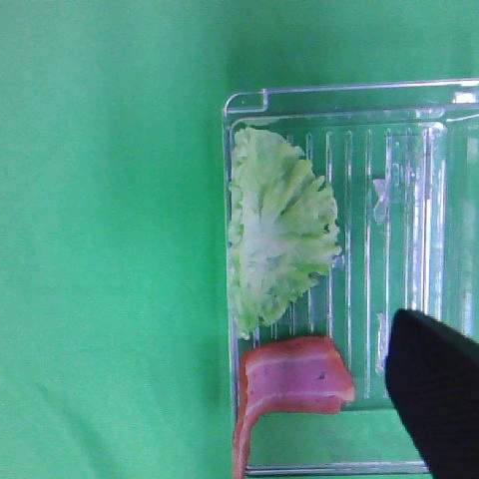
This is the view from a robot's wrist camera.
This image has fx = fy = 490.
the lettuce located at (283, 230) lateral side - right
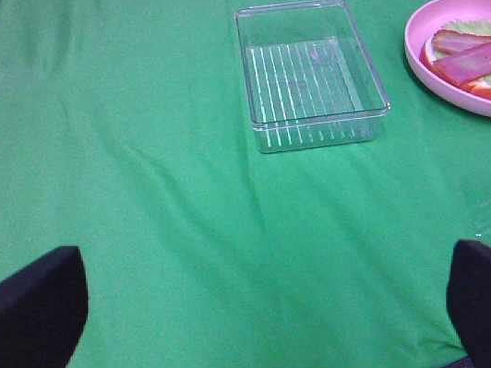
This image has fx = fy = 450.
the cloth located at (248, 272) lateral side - left
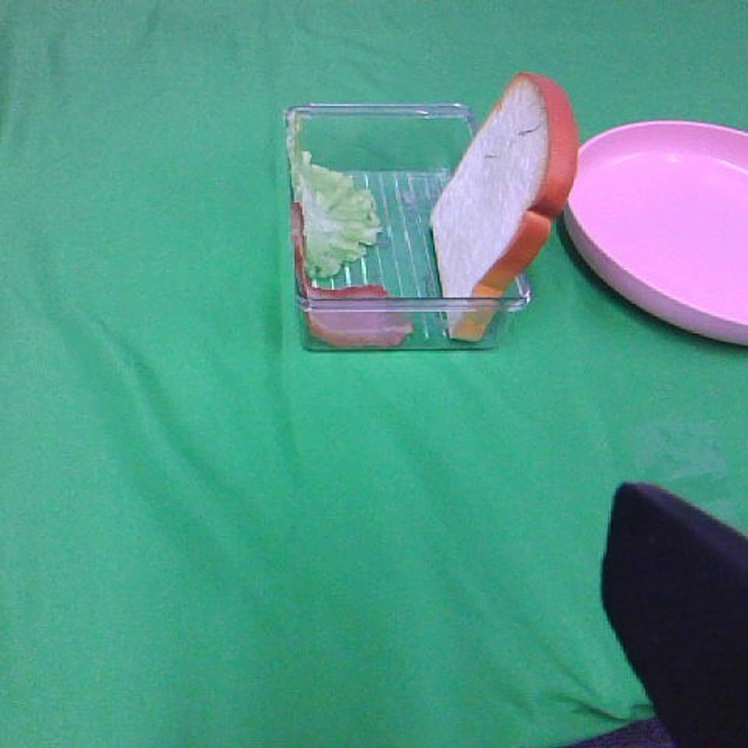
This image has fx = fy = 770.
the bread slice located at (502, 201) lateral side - right
